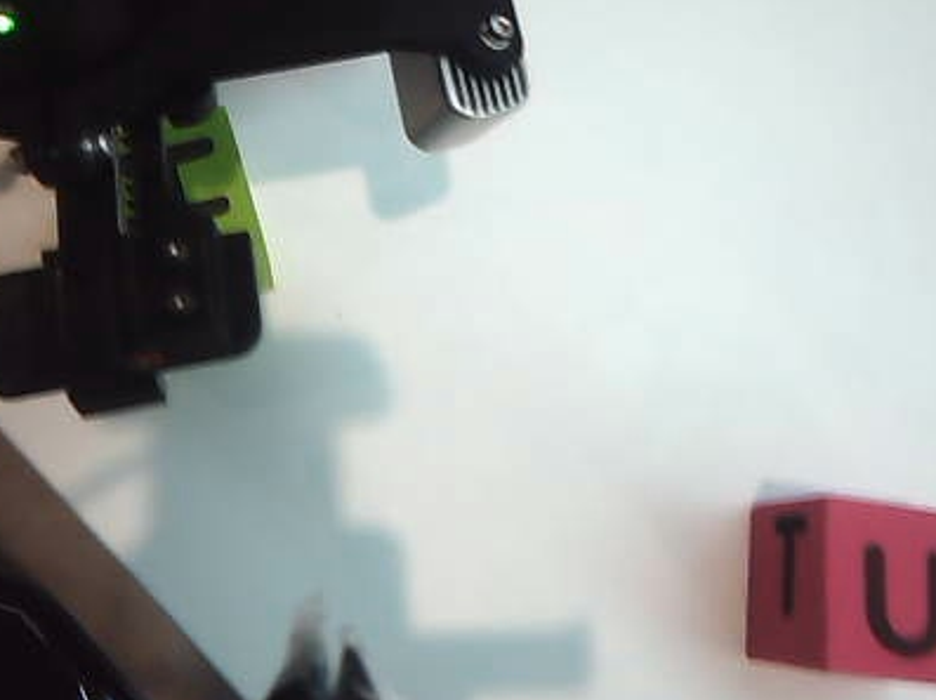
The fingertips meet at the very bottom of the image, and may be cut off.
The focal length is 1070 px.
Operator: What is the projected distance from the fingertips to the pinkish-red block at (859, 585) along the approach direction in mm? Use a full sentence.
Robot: The fingertips would draw level with the pinkish-red block at (859, 585) after a forward move of 154mm.
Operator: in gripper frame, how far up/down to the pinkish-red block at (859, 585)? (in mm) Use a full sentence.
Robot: For the arm to point straight at the pinkish-red block at (859, 585), its up/down shift in the gripper frame is 161mm down.
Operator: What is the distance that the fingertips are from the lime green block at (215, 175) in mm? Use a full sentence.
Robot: The gap between the jaw tips and the lime green block at (215, 175) is about 247mm.
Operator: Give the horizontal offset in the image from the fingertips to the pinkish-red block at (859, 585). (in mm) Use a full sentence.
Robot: Laterally, the pinkish-red block at (859, 585) lies away from the gripper tips by 129mm to the right.
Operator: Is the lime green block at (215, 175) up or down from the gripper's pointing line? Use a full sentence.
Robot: To aim directly at the lime green block at (215, 175), the end effector must shift, in its own frame, down.
